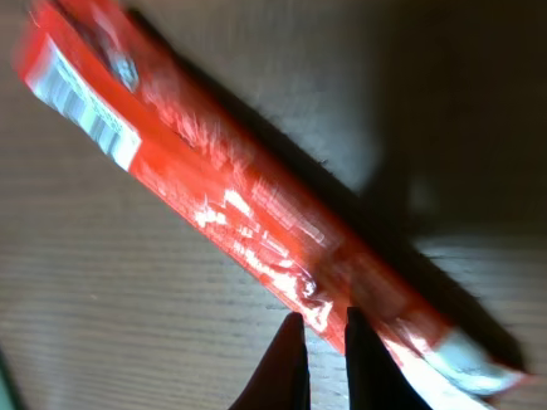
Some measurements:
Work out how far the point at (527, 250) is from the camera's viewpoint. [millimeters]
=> I'd say 86 mm.
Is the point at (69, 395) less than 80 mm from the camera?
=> no
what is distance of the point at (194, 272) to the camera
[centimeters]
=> Maybe 12.5 cm.
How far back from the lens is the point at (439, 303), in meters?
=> Somewhere near 0.100 m.
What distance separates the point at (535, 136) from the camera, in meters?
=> Somewhere near 0.076 m.
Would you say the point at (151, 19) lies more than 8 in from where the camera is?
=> no
